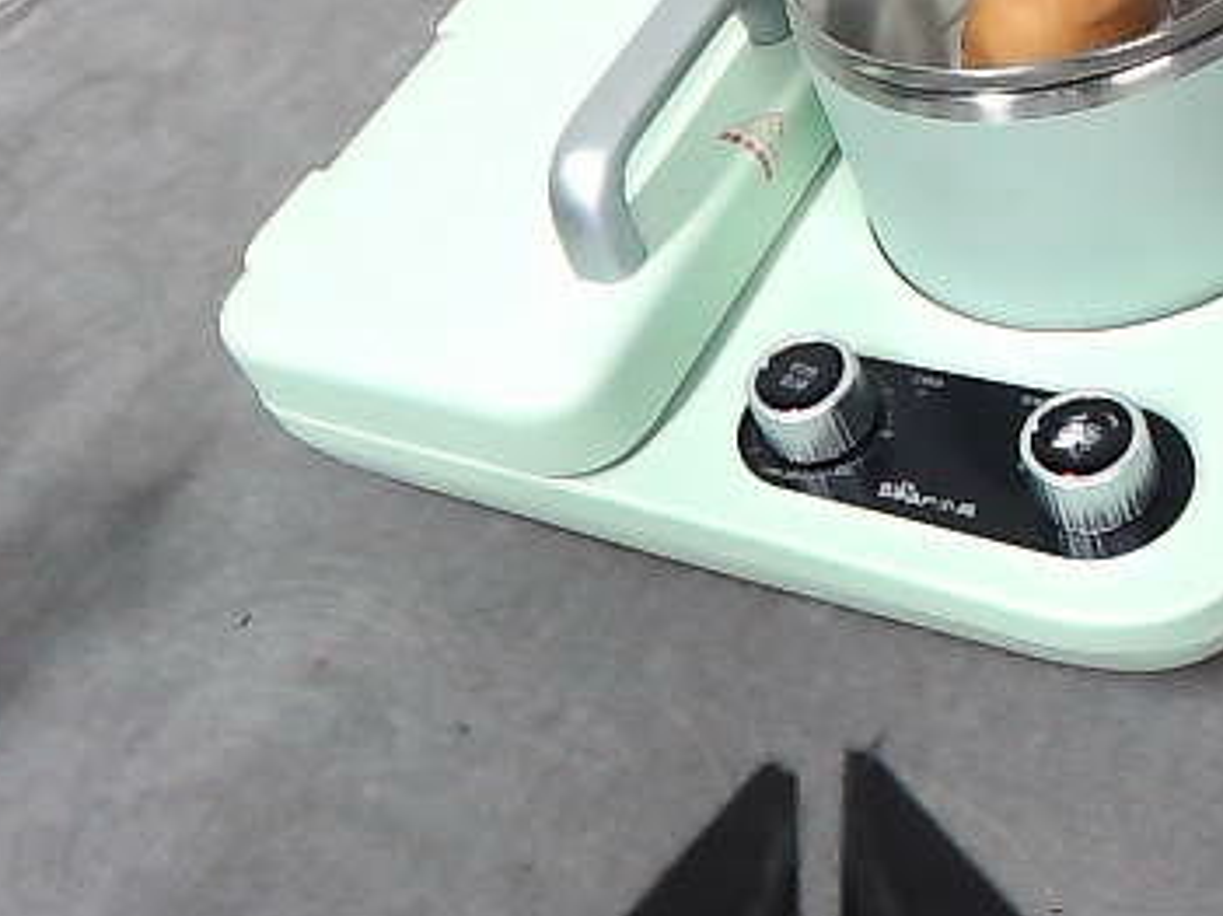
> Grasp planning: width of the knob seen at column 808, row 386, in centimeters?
Measured across, the knob seen at column 808, row 386 comes to 3.2 cm.
